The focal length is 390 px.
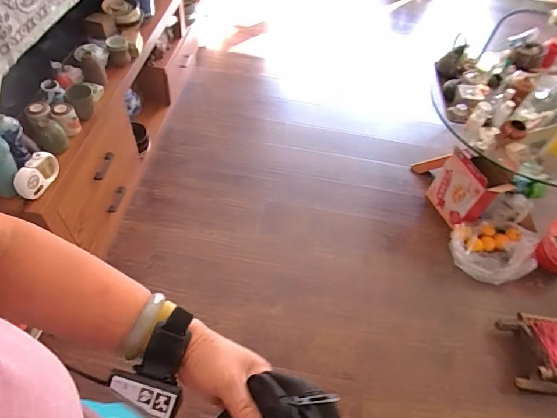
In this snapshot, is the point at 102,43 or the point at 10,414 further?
the point at 102,43

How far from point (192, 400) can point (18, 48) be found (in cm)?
109.1

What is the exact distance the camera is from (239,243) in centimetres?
150.3

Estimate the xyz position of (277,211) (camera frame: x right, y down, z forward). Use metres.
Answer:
(-0.004, 0.013, 1.628)

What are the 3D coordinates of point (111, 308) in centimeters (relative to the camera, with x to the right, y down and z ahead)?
(-15.7, 9.3, 36.0)

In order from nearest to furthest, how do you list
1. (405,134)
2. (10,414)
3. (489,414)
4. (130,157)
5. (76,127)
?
(10,414)
(76,127)
(489,414)
(130,157)
(405,134)

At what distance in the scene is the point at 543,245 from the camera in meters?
1.503

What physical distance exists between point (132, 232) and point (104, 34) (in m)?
0.702

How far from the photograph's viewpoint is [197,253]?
1.496 m

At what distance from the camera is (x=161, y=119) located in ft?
6.018

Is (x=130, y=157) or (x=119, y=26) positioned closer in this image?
(x=119, y=26)

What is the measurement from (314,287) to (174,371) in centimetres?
109.9

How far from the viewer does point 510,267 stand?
1.503 m

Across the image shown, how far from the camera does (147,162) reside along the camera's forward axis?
1.671 metres

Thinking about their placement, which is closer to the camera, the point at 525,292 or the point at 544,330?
the point at 544,330

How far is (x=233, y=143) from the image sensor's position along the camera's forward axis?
1.821m

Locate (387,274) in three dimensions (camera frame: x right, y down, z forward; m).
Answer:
(0.425, 0.257, 1.527)

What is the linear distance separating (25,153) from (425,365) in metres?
1.382

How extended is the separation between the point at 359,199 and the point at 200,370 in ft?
4.667

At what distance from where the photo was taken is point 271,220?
1.594m

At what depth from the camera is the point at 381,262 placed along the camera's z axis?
61.31 inches

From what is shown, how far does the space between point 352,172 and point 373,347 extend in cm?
77.2

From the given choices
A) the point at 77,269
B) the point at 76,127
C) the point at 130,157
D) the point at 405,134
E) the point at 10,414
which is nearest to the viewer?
the point at 10,414
